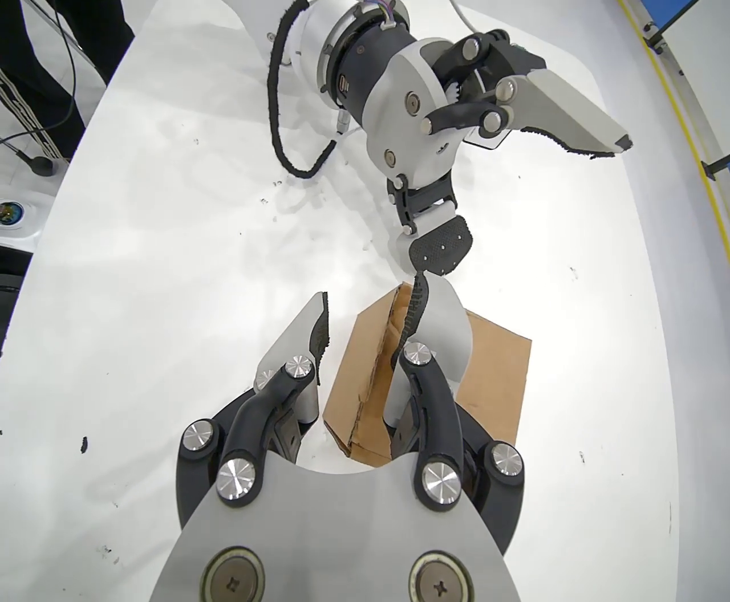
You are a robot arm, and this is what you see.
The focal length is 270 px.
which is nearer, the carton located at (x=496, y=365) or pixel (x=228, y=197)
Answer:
the carton located at (x=496, y=365)
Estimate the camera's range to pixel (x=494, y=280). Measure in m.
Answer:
0.251 metres
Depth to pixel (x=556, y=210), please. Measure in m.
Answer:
0.292 metres
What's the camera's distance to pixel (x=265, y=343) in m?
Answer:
0.195 metres
